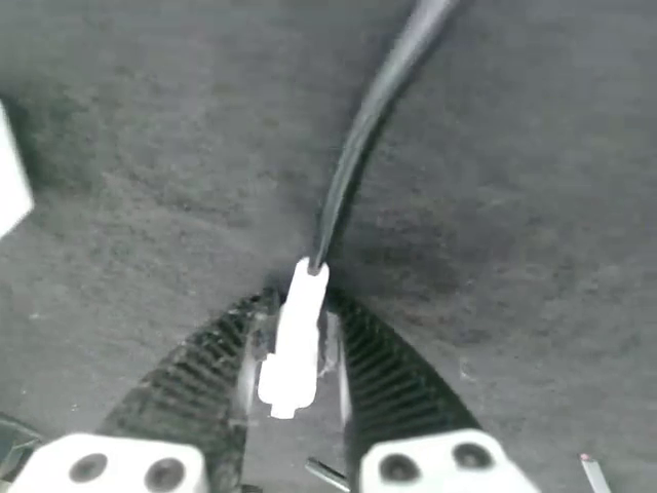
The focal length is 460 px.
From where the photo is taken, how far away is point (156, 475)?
75 millimetres

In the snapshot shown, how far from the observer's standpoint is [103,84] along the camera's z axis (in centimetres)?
8.2

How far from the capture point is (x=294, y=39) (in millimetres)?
71

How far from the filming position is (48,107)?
0.09 m

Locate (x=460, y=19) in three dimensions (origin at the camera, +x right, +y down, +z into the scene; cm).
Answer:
(1.9, -3.1, 6.6)

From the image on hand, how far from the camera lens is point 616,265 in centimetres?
9.5

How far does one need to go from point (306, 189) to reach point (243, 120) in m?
0.02

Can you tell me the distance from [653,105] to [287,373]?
9.2 centimetres

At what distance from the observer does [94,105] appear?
8.6 cm

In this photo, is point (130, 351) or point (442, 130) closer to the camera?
point (442, 130)

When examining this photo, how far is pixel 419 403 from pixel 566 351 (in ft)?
0.17

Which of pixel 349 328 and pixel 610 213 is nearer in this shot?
pixel 610 213

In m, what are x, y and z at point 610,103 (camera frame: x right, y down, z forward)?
(0.044, -0.021, 0.071)

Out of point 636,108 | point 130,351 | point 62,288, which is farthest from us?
point 130,351

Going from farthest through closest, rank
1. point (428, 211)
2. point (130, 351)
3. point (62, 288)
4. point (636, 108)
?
point (130, 351) > point (62, 288) > point (428, 211) > point (636, 108)

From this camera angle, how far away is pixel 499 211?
8.9 centimetres

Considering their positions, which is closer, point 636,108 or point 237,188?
point 636,108

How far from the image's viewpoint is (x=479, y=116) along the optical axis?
7.6cm

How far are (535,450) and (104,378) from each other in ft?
0.52

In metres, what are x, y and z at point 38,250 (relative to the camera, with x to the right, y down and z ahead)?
(-0.074, 0.003, 0.122)

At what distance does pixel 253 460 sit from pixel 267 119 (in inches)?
7.26

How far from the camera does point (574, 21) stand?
6.4 cm

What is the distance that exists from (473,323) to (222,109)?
0.256 feet
